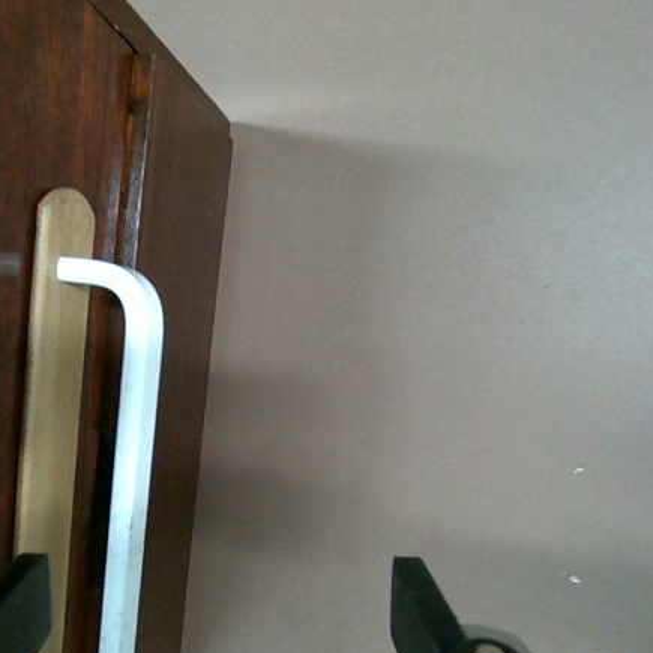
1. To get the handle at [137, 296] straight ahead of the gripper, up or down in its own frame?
You'd move up.
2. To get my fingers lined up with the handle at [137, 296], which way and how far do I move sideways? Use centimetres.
Around 2.5 cm left.
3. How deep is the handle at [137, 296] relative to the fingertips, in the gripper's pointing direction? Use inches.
Still 0.6 in.
